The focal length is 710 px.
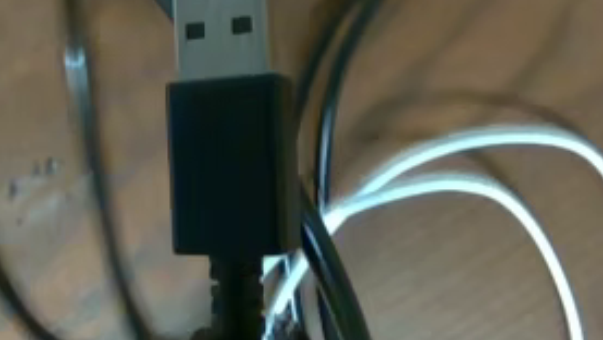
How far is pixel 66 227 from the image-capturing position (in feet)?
0.70

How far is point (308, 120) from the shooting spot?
0.22 m

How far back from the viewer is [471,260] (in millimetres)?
222

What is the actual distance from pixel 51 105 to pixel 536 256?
0.16 meters

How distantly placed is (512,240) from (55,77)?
0.15 m

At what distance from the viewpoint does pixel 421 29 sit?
0.715ft

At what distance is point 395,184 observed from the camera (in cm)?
21.9

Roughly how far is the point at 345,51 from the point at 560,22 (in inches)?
2.60

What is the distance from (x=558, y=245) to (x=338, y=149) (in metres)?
0.07

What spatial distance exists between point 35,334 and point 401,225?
0.386ft

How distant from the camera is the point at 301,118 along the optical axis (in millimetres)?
216

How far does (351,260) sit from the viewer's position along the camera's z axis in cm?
21.9

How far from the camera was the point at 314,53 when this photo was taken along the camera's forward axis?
216mm

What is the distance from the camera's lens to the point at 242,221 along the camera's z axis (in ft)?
0.29

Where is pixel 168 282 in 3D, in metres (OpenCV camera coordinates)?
(-0.041, 0.034, 0.216)

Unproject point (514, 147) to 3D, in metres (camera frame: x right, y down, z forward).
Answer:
(0.064, -0.007, 0.221)

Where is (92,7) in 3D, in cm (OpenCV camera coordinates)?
(-6.5, -5.0, 21.1)

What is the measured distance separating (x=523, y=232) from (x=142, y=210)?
0.382 feet
